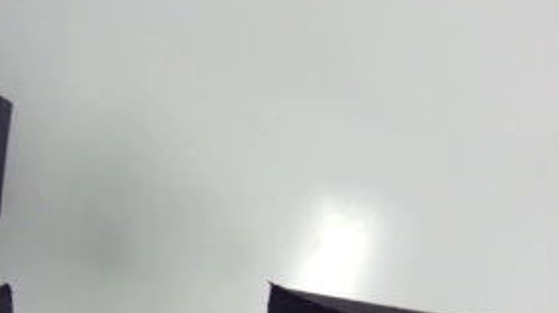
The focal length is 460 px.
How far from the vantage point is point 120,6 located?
0.23m

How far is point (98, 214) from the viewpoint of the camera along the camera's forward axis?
216 mm

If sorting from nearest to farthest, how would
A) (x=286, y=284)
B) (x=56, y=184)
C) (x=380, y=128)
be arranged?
(x=56, y=184)
(x=286, y=284)
(x=380, y=128)

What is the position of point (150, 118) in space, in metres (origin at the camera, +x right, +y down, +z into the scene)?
(-0.066, -0.020, 0.226)

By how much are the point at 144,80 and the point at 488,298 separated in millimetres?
246

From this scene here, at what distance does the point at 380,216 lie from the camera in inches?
9.81

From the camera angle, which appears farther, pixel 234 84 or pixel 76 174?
pixel 234 84

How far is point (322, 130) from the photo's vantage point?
246mm

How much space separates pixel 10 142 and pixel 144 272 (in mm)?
100

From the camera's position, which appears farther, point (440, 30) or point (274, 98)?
point (440, 30)

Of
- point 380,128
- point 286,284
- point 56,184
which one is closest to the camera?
point 56,184

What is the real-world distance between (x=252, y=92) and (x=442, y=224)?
0.442 ft

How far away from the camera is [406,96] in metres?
0.26

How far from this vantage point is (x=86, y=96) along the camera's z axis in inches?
8.66

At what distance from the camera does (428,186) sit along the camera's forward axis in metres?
0.26

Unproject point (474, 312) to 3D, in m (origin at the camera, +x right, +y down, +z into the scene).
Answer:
(0.129, 0.093, 0.259)

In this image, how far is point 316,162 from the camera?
24.3 cm

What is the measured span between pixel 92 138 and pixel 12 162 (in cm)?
4.6

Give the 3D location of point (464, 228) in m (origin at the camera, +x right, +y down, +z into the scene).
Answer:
(0.116, 0.041, 0.261)

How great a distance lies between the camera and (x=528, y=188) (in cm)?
27.7

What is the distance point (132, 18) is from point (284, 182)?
4.70 inches

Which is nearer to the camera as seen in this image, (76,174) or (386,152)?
(76,174)

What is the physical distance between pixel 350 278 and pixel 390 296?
28mm
